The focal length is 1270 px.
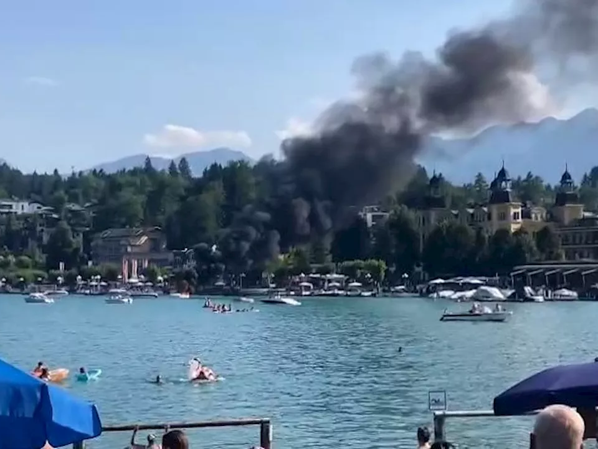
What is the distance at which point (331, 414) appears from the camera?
27.0 m

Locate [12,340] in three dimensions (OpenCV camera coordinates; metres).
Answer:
(-13.91, 5.62, 61.61)

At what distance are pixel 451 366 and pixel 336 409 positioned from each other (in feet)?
48.8

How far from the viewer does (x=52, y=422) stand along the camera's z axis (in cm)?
761

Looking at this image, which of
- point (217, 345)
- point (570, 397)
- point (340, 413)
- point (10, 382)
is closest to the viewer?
point (10, 382)

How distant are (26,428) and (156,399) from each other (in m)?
24.3

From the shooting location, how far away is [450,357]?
46700mm

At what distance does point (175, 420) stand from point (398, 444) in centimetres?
680

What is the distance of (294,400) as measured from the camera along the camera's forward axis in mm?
30571

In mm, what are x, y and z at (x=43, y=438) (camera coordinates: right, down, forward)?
(-1575, 1315, 7815)

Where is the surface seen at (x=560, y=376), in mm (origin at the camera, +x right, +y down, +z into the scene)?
(1977, 1150, 9683)

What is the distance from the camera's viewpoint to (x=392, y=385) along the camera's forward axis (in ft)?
113

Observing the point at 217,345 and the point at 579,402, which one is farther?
the point at 217,345

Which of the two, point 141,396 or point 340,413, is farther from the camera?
point 141,396

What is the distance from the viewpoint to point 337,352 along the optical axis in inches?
1949

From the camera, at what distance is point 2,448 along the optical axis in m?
7.94

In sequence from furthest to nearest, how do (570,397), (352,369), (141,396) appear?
(352,369), (141,396), (570,397)

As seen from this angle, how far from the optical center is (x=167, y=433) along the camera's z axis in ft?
23.4

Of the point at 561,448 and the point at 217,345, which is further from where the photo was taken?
the point at 217,345

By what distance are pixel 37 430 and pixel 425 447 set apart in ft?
12.4

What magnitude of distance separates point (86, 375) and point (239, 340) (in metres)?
23.4

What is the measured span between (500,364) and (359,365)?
486cm

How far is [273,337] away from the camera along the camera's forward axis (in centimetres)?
6218
